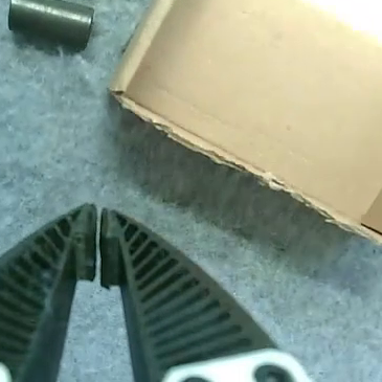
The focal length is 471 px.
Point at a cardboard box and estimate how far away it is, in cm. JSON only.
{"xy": [286, 89], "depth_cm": 22.4}
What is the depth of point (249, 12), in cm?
21.9
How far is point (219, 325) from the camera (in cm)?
8.5
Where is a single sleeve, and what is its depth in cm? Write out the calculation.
Pixel: (51, 20)
Edges: (9, 12), (90, 33)
Span in the image = sqrt((90 - 9)**2 + (33 - 12)**2) = 84 px
True span ~ 3.4 cm
Distance from the camera = focal length * true span / span in the image = 471 * 3.4 / 84 = 19.1 cm
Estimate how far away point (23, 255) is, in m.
0.104
